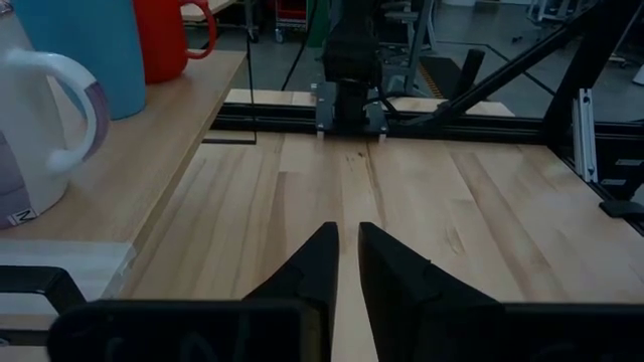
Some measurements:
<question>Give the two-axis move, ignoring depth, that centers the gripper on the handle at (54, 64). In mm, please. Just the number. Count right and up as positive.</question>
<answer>[-137, +56]</answer>
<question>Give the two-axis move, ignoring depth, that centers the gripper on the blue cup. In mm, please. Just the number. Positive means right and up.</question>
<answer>[-184, +81]</answer>
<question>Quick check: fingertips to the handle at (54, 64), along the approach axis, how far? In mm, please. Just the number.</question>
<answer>65</answer>
